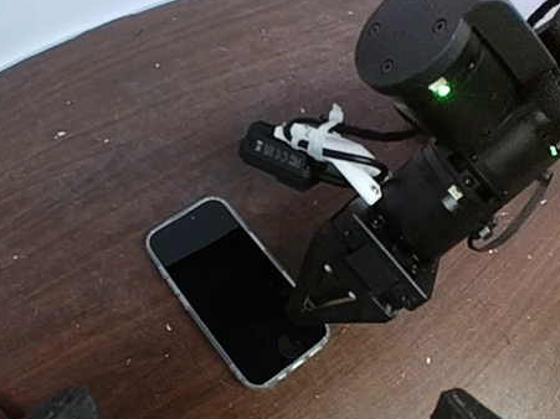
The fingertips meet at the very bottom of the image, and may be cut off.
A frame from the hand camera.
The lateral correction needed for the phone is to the left.
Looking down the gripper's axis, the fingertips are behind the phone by 8 inches.
